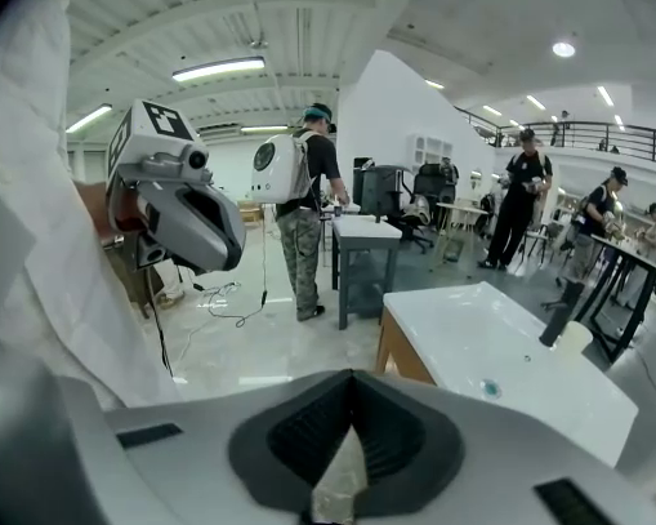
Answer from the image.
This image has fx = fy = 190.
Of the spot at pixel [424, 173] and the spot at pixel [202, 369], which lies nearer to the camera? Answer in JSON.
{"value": "spot at pixel [202, 369]"}
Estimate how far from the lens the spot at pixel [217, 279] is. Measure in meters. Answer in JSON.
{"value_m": 2.15}
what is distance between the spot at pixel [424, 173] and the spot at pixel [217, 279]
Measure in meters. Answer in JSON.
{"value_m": 3.01}
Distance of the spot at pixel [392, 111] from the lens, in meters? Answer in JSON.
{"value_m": 2.88}
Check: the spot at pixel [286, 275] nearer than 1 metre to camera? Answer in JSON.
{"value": false}
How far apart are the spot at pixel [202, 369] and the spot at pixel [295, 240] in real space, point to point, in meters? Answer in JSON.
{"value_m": 1.05}
